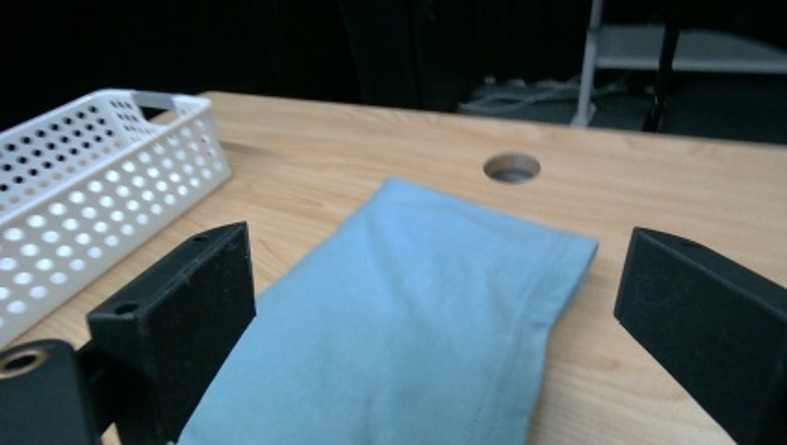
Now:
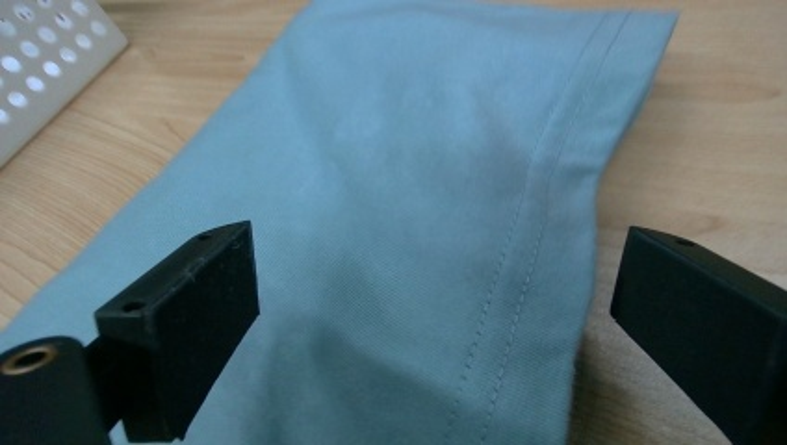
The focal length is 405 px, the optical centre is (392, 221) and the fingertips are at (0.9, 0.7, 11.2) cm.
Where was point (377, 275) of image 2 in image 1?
[430, 365]
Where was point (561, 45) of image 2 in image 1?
[533, 252]
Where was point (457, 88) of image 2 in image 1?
[477, 269]
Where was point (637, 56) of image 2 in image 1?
[573, 265]
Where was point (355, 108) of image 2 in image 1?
[416, 267]
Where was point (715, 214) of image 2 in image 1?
[616, 359]
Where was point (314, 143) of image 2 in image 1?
[388, 284]
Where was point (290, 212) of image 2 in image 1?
[374, 323]
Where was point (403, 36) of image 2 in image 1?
[446, 227]
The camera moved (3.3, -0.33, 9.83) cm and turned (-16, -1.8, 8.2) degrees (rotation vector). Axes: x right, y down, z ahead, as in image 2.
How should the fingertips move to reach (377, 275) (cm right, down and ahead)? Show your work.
In image 1: (430, 365)
Lens distortion: small
Without the rotation = (430, 365) rotated by (16, 1.8, -8.2) degrees = (452, 240)
Parallax in x = 452 − 377 = 75 px
Pixels from centre = 452 − 392 = 60 px
Depth = (focal length × move right − pixels from centre × move ahead) / parallax = (405 × 3.3 − 60 × 9.83) / 75 = (1336.5 − 589.8) / 75 = 746.7 / 75 = 10.0 cm
Right of the camera = (x − centre x) × depth / focal length = (377 − 392) × 10.0 / 405 = -0.4 cm
Down from the camera = (y − centre y) × depth / focal length = (275 − 221) × 10.0 / 405 = 1.3 cm
Offset = (right, down, depth) − fingertips = (-0.4, 1.3, 10.0) − (0.9, 0.7, 11.2) = (-1.3, 0.6, -1.2) cm
Between the fingers? yes
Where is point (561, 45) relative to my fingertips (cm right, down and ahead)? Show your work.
In image 1: (533, 252)
Lens distortion: small
Without the rotation = (533, 252) rotated by (16, 1.8, -8.2) degrees = (546, 115)
Parallax in y = 115 − 45 = 70 px
Pixels from centre = 115 − 221 = -106 px
Depth = (focal length × move down − pixels from centre × move ahead) / parallax = (405 × (-0.33) − (-106) × 9.83) / 70 = (-133.65 − (-1041.98)) / 70 = 908.33 / 70 = 13.0 cm
Right of the camera = (x − centre x) × depth / focal length = (561 − 392) × 13.0 / 405 = 5.4 cm
Down from the camera = (y − centre y) × depth / focal length = (45 − 221) × 13.0 / 405 = -5.6 cm
Offset = (right, down, depth) − fingertips = (5.4, -5.6, 13.0) − (0.9, 0.7, 11.2) = (4.5, -6.3, 1.8) cm
Between the fingers? no
